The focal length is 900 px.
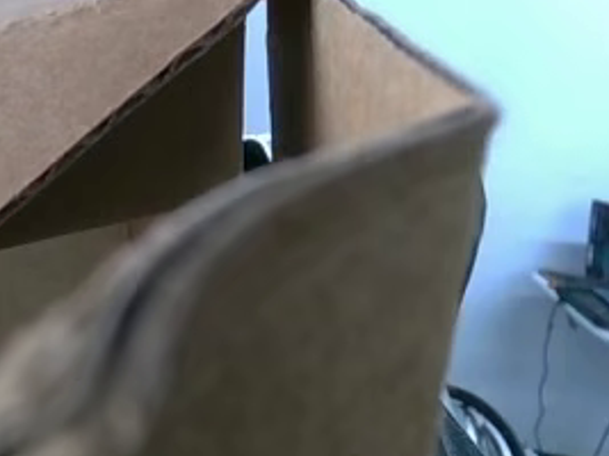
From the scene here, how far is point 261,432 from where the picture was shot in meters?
0.075

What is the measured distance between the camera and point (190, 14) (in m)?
0.066

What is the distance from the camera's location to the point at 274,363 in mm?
80

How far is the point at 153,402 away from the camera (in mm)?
71

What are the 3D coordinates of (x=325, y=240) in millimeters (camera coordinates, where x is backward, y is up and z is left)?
(-78, -1, -2)

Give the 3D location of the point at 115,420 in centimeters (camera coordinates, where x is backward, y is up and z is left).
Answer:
(-7.0, -1.5, 1.5)

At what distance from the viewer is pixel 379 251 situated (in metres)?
0.082

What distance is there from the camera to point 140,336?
71mm

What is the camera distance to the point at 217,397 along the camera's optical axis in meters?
0.074

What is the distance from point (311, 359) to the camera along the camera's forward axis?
0.081 metres

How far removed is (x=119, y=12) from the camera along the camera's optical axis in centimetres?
6.2
